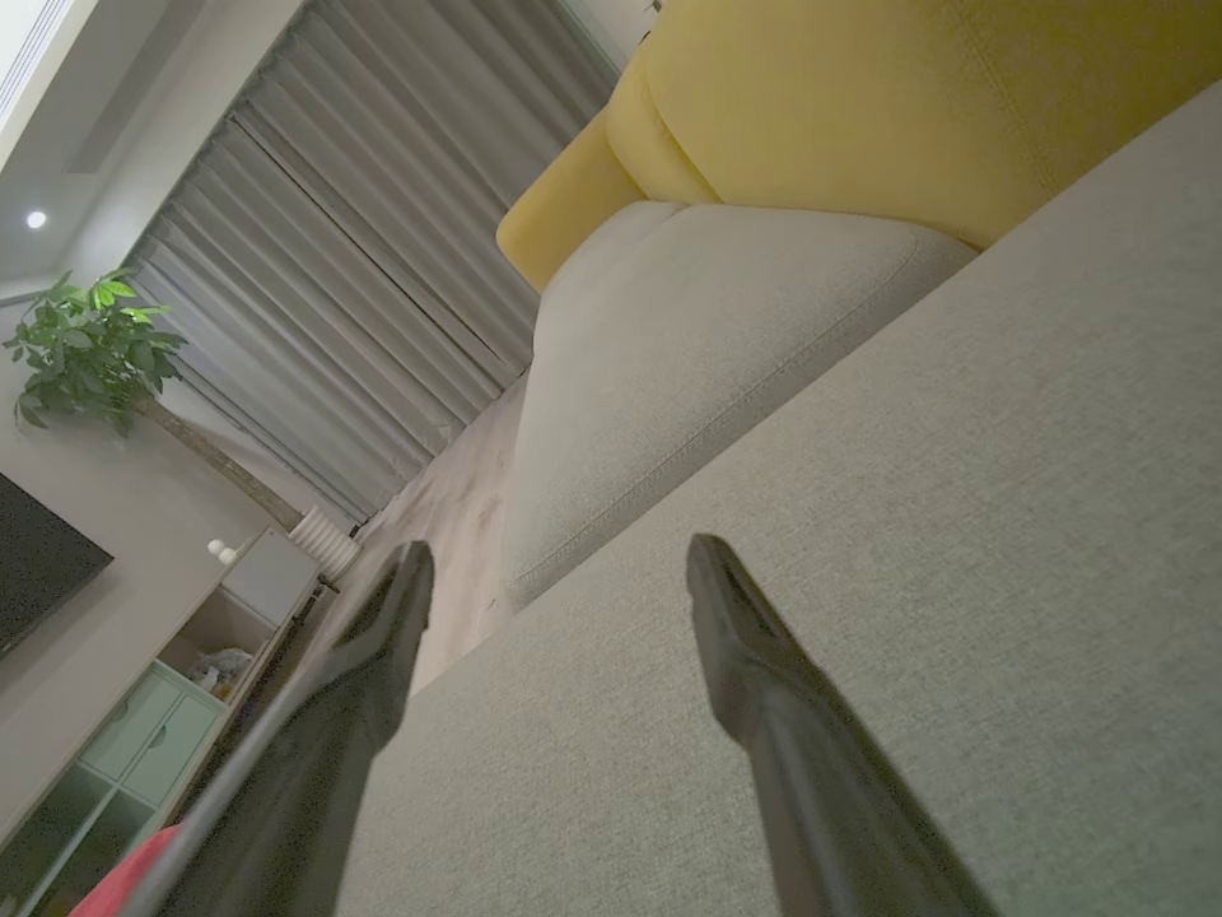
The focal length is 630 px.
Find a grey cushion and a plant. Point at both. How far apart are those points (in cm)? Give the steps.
Grey cushion: at (1039, 513), depth: about 21.0 cm
Plant: at (94, 348), depth: about 286.0 cm
Gap across the image: about 239.8 cm
Depth gap = 286.0 - 21.0 = 265.0 cm
Straight-line distance = sqrt(gap across the image^2 + depth gap^2) = sqrt(239.8^2 + 265.0^2) = 357.4 cm
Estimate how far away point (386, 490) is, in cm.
407.2
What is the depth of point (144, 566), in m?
2.803
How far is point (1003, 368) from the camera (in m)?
0.274
